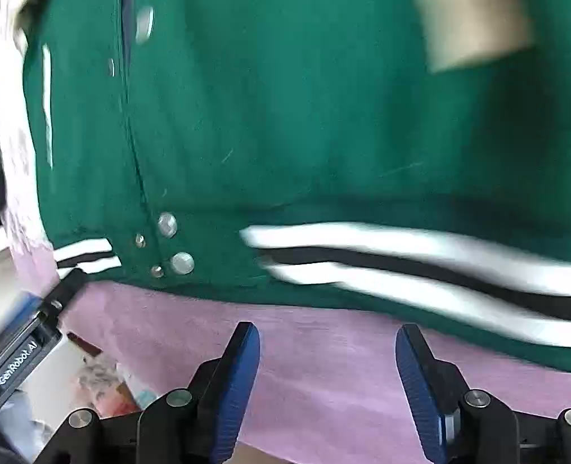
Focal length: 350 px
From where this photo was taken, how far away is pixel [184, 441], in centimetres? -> Approximately 6.3 cm
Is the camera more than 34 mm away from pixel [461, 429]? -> Yes
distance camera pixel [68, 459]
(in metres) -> Approximately 0.053 m
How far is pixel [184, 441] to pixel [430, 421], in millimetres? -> Approximately 57 mm
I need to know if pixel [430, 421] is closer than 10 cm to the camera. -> Yes
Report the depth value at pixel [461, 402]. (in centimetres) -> Approximately 6.7 cm
